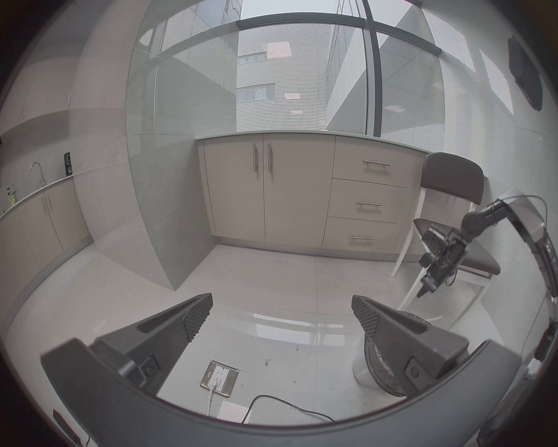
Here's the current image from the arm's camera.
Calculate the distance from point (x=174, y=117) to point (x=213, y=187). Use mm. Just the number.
468
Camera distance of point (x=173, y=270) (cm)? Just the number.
70.3
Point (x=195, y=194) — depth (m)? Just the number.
0.847
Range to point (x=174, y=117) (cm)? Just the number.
56.1
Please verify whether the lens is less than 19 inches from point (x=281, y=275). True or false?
false
